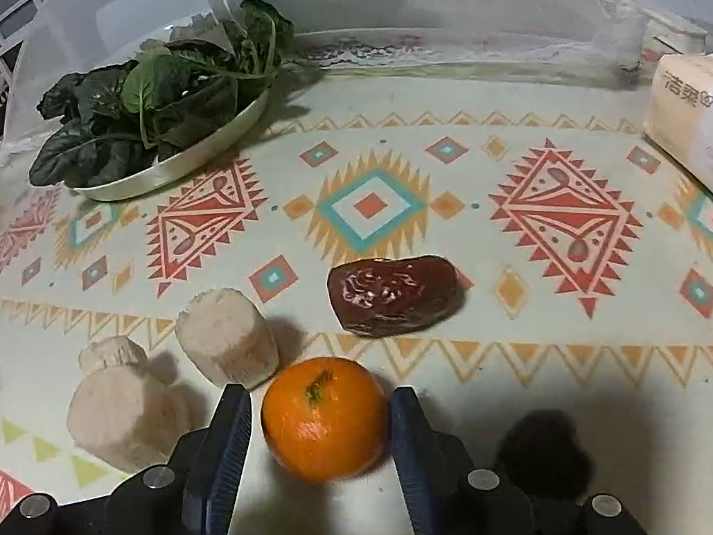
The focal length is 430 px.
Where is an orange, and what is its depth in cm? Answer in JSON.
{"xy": [326, 418], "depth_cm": 10.5}
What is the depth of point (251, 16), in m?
0.239
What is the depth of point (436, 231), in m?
0.173
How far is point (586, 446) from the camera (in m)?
0.105
